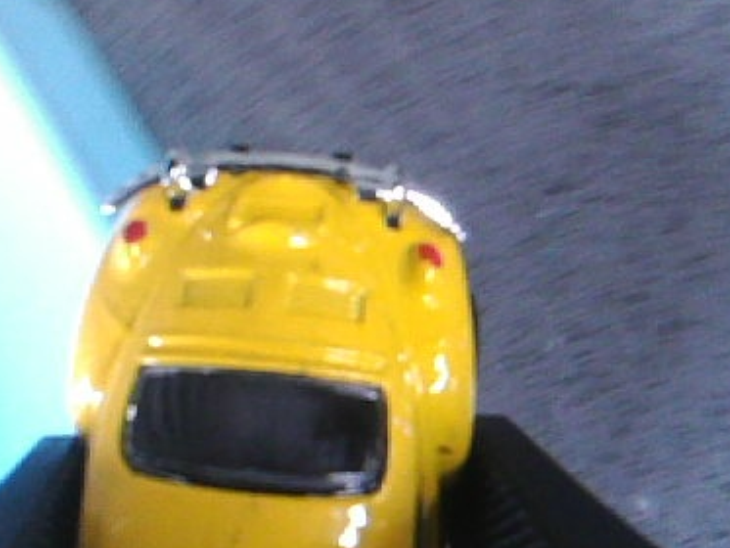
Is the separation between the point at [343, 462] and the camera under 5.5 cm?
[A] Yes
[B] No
[B]
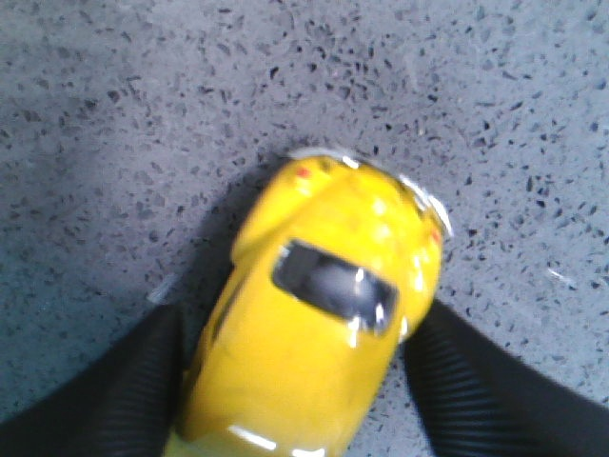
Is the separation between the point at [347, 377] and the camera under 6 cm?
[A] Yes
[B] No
[B]
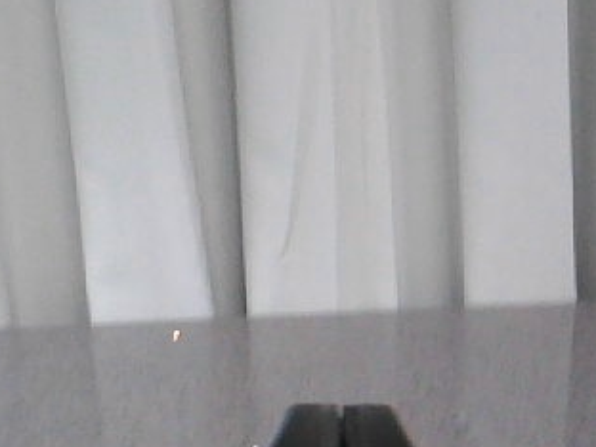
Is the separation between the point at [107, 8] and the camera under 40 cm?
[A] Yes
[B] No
[B]
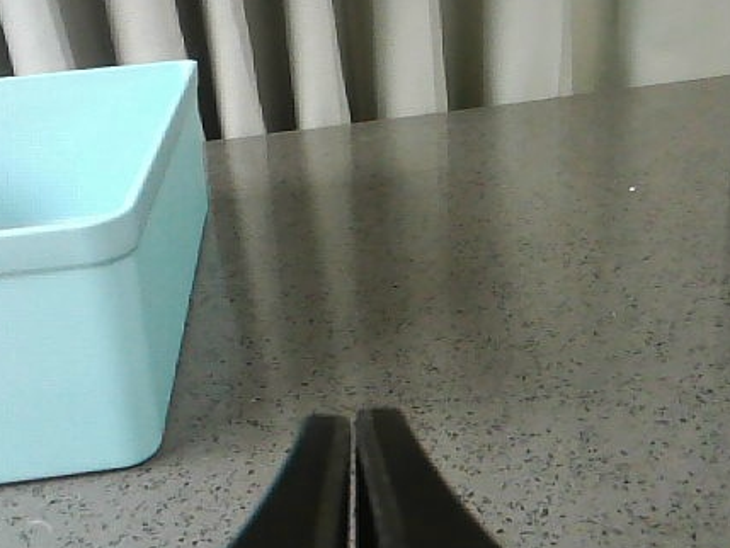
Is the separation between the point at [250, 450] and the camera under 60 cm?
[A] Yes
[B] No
[A]
